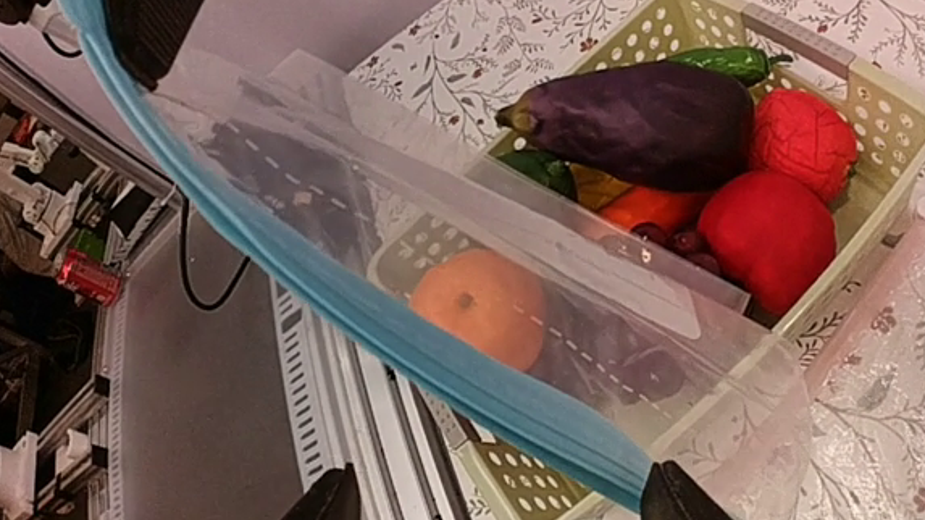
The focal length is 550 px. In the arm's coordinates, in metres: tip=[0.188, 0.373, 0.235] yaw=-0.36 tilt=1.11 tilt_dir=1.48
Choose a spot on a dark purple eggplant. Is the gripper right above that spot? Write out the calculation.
Dark purple eggplant: pixel (664, 125)
Going straight down, the gripper lands at: (700, 507)
Offset right in the picture ≈ 0.033 m, ignoring height (the point only appears left of the landing spot because of the viewpoint)
Offset up in the picture ≈ 0.179 m
Picture right, in the arm's axes = (cos(yaw), sin(yaw)) = (cos(-0.36), sin(-0.36)) = (0.936, -0.352)
Picture up, in the arm's axes = (-sin(yaw), cos(yaw)) = (0.352, 0.936)
Move = offset right * picture right + offset up * picture up = 0.033 * (0.936, -0.352) + 0.179 * (0.352, 0.936) = (0.094, 0.156) m
Target = tip + move = (0.188, 0.373) + (0.094, 0.156) = (0.282, 0.529) m
Distance to move = sqrt(0.094^2 + 0.156^2) = 0.182 m
Lined up (within 0.02 m)? 0.182 >= 0.02, so no
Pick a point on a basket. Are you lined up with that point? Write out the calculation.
Basket: pixel (531, 499)
Going straight down, the gripper lands at: (700, 507)
Offset right in the picture ≈ -0.069 m
Offset up in the picture ≈ 0.011 m
Picture right, in the arm's axes = (cos(yaw), sin(yaw)) = (cos(-0.36), sin(-0.36)) = (0.936, -0.352)
Picture up, in the arm's axes = (-sin(yaw), cos(yaw)) = (0.352, 0.936)
Move = offset right * picture right + offset up * picture up = -0.069 * (0.936, -0.352) + 0.011 * (0.352, 0.936) = (-0.061, 0.035) m
Target = tip + move = (0.188, 0.373) + (-0.061, 0.035) = (0.127, 0.408) m
Distance to move = sqrt((-0.061)^2 + 0.035^2) = 0.070 m
Lined up (within 0.02 m)? 0.070 >= 0.02, so no
